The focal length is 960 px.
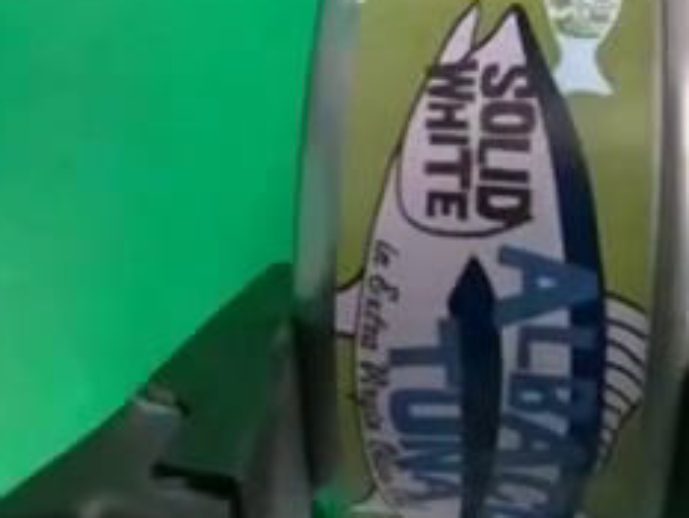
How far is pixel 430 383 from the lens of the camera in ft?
0.276

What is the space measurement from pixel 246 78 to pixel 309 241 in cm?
15.0

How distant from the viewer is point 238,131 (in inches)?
8.98

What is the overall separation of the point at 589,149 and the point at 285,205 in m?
0.173

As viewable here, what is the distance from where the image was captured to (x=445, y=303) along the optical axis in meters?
0.081

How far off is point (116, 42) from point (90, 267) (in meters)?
0.047

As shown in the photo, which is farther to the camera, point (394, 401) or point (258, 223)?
point (258, 223)

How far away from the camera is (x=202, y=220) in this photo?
224 mm

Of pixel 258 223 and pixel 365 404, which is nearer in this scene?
pixel 365 404

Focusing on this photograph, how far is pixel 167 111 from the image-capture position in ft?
0.686

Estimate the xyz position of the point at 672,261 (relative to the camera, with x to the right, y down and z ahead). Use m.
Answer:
(0.026, 0.000, 0.078)

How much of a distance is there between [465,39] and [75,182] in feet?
0.428

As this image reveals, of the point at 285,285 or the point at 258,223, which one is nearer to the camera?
the point at 285,285

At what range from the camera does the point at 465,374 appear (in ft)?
0.272

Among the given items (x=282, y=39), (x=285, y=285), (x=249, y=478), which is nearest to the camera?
(x=249, y=478)

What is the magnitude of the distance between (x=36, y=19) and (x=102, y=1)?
0.016 meters

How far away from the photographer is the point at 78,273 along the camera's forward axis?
19.8 cm

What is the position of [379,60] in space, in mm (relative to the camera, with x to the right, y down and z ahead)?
(3, -17, 82)

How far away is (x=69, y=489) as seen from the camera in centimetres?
6.2

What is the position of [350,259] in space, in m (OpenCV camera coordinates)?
(0.001, 0.000, 0.083)

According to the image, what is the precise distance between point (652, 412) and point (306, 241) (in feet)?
0.108

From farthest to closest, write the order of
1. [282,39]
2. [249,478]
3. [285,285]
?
[282,39] > [285,285] > [249,478]

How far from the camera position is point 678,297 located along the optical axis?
79 mm
